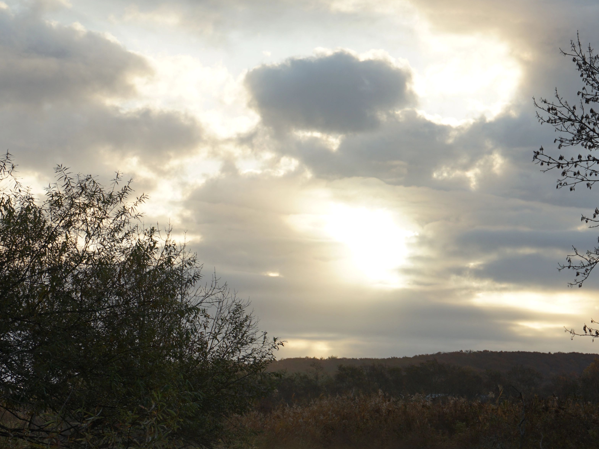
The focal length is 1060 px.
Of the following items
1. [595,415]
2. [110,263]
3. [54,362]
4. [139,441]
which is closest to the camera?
[139,441]

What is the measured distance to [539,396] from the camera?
32.7 meters

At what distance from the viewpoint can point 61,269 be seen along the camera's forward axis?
16.0 metres

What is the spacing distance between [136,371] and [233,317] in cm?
1404

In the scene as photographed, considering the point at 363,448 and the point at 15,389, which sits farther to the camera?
the point at 363,448

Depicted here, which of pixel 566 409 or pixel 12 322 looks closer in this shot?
pixel 12 322

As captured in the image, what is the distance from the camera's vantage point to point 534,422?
3132 centimetres

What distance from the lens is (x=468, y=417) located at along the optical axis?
34.3m

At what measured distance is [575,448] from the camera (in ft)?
97.3

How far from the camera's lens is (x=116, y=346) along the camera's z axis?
1575 cm

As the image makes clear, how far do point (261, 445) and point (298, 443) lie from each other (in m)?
1.41

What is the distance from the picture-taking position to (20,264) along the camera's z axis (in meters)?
15.7

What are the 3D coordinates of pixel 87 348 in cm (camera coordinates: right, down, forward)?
(-311, 182, 1539)

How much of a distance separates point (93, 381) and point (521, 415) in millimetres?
19718

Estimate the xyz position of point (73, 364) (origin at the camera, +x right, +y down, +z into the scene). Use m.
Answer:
(-3.27, 2.03, 15.14)

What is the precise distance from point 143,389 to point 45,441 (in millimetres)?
3358

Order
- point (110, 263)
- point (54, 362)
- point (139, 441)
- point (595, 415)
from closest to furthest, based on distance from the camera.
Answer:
1. point (139, 441)
2. point (54, 362)
3. point (110, 263)
4. point (595, 415)

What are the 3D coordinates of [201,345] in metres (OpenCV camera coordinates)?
(-2.50, 3.09, 26.74)

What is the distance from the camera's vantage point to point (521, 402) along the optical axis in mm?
31859

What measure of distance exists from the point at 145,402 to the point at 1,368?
7.07 feet

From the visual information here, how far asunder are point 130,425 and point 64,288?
4.69 meters

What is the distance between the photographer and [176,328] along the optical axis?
64.0 ft
